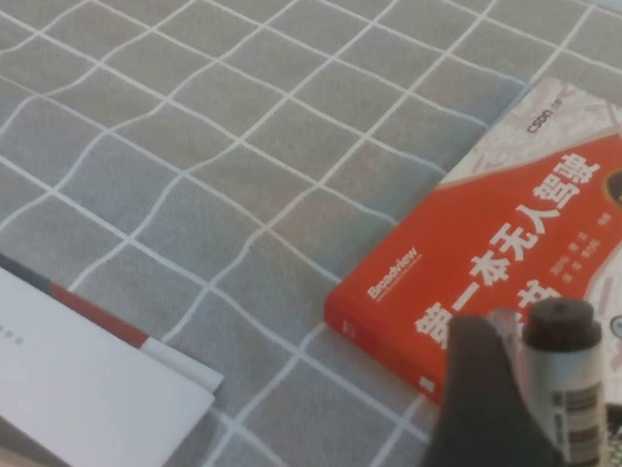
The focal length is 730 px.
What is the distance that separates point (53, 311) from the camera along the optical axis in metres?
0.30

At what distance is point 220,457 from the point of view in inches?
10.31

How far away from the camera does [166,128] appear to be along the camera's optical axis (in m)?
0.37

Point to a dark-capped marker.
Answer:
(564, 382)

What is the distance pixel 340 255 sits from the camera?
1.038ft

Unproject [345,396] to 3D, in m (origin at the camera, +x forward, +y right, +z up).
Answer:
(0.276, 0.013, -0.062)

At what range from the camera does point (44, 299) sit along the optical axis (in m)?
0.30

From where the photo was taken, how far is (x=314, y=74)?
0.39m

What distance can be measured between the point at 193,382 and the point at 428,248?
108mm

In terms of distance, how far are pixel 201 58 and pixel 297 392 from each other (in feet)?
0.68

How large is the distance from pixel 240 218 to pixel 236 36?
132 mm

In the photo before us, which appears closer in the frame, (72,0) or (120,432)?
(120,432)

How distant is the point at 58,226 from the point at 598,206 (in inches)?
9.29

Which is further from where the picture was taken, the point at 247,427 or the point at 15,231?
the point at 15,231

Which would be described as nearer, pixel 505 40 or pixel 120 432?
pixel 120 432

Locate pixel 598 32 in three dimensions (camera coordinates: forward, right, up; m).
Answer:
(0.416, 0.164, 0.115)

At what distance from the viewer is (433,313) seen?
0.28m

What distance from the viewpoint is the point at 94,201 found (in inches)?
13.23
